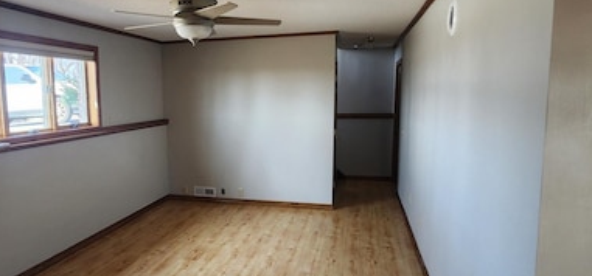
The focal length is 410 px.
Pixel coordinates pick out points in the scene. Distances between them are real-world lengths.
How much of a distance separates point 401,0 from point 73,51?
2.94 metres

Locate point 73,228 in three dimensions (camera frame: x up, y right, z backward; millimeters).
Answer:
(-873, -2134, -3591)

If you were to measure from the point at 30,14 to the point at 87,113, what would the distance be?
119 cm

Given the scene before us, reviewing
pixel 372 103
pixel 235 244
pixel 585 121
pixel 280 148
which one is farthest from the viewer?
pixel 372 103

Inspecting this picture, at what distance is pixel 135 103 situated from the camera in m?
4.75

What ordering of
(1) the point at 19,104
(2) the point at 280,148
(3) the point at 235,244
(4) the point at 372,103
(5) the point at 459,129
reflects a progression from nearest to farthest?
(5) the point at 459,129 < (1) the point at 19,104 < (3) the point at 235,244 < (2) the point at 280,148 < (4) the point at 372,103

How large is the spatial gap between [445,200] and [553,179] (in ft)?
5.03

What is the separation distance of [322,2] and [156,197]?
3390mm

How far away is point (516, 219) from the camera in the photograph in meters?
1.59

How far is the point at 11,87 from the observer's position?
3.03 metres

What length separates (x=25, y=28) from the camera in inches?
119

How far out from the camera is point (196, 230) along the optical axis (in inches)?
172

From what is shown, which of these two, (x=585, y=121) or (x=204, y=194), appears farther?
(x=204, y=194)

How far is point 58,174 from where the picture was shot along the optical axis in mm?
3396

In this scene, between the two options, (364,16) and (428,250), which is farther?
(364,16)

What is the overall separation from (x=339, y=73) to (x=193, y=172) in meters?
3.07

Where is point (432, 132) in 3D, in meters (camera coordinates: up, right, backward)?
(0.04, 1.04, -3.47)

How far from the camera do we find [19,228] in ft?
9.70

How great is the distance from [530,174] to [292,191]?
13.2 ft

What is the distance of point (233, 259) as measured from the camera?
3650 mm

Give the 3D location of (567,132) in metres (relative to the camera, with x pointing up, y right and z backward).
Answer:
(0.01, 0.77, -1.35)

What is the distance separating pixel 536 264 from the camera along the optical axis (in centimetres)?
141

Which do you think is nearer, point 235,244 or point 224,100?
point 235,244
